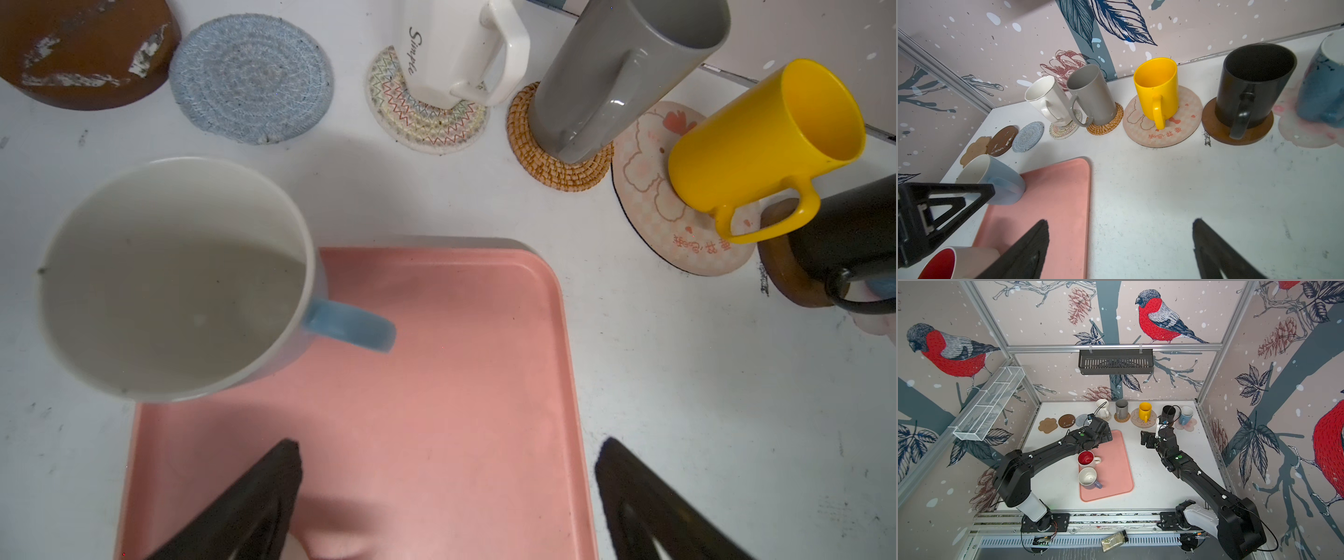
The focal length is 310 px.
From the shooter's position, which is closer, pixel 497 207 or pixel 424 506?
pixel 424 506

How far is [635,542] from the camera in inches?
3.13

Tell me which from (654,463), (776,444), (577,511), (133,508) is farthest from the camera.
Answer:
(776,444)

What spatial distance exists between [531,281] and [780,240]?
0.279 metres

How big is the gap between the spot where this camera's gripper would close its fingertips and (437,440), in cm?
13.0

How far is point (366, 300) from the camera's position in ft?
0.726

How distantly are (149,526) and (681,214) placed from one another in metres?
0.450

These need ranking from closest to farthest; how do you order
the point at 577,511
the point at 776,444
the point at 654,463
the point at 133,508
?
the point at 133,508 → the point at 577,511 → the point at 654,463 → the point at 776,444

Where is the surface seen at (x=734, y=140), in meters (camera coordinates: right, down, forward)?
(0.228, -0.098, 0.249)

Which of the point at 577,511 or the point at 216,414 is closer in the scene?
the point at 216,414

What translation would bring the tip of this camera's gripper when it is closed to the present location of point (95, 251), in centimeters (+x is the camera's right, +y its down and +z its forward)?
(-12.6, -5.8, 2.0)

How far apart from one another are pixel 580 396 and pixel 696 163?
219 mm

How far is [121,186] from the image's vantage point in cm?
11.3

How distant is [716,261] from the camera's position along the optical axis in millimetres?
304

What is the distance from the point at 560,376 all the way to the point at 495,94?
19.0cm

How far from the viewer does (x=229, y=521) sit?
6.6 cm

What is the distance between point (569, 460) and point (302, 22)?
1.264 feet

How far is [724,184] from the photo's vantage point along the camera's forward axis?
0.265 meters

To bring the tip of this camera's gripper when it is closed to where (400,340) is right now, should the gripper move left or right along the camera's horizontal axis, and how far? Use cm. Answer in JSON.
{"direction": "left", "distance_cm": 3.1}

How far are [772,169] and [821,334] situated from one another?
0.203 m

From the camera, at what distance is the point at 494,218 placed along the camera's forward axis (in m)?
0.263

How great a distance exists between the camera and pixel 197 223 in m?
0.149

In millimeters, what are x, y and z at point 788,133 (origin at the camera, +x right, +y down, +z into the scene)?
(238, -91, 219)

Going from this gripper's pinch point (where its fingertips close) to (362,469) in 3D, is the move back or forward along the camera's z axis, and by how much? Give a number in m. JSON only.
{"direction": "forward", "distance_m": 0.104}

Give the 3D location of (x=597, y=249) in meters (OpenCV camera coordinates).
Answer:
(0.133, -0.020, 0.279)

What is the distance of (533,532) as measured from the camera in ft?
0.698

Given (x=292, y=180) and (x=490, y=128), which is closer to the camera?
(x=292, y=180)
